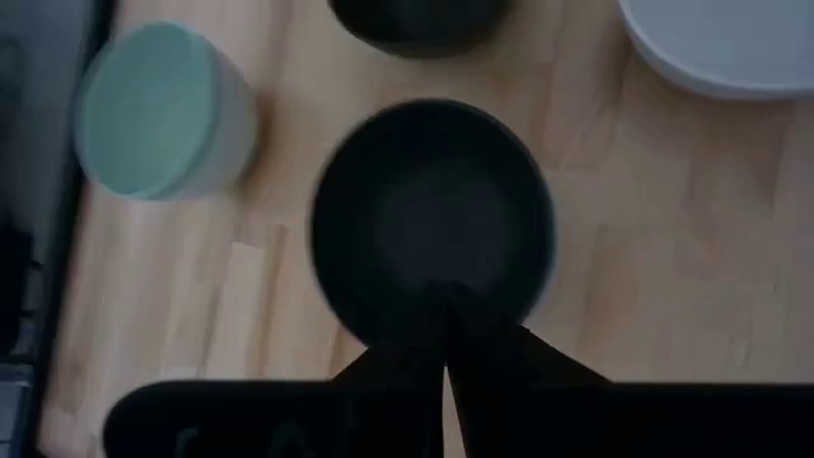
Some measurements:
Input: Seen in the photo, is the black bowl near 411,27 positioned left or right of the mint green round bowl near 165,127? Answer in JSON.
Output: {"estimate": "right"}
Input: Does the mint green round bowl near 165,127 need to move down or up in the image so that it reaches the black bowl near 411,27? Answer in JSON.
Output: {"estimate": "up"}
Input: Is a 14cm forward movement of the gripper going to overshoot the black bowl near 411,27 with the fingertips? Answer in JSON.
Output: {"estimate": false}
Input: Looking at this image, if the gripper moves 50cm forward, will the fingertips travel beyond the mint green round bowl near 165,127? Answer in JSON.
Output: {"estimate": true}
